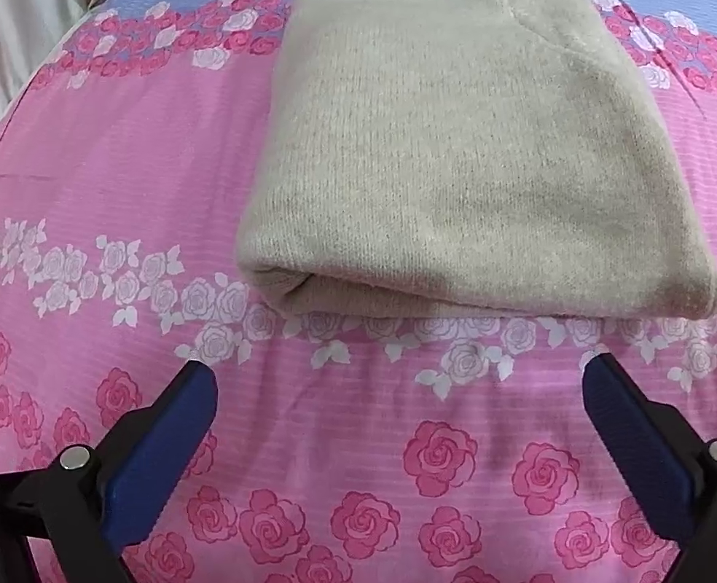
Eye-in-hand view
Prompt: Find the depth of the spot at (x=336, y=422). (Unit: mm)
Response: Maybe 222 mm.

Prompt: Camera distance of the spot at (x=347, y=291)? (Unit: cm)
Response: Looks like 21.9 cm.

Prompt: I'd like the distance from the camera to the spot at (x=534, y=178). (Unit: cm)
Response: That's 18.1 cm.

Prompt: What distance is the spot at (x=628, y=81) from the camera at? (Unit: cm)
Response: 17.5 cm or so.

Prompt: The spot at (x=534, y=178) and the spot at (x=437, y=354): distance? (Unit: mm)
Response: Around 101 mm, point to point.

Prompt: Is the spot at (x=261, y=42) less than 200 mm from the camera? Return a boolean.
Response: False

